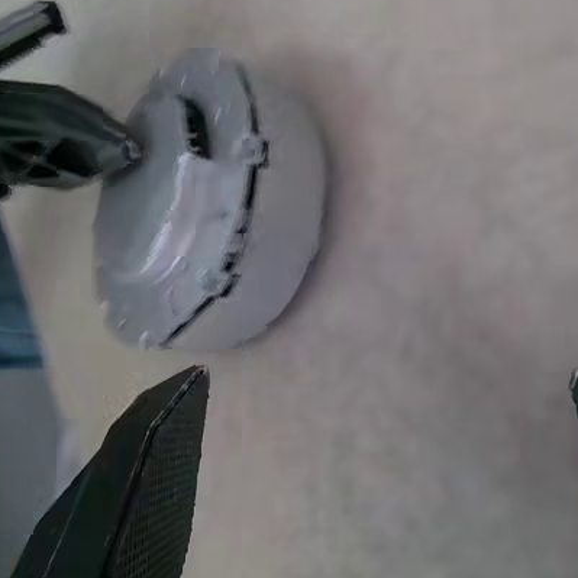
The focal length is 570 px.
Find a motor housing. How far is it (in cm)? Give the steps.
Location: (283, 238)
Edges: (159, 348), (264, 78)
Apparent size = √((264 - 159)² + (348 - 78)²) = 290 px
Actual size ≈ 7.6 cm
Depth = focal length · actual size / apparent size = 570 · 7.6 / 290 = 14.9 cm
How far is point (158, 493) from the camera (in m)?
0.074
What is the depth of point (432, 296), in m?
0.131
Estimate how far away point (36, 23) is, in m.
0.186
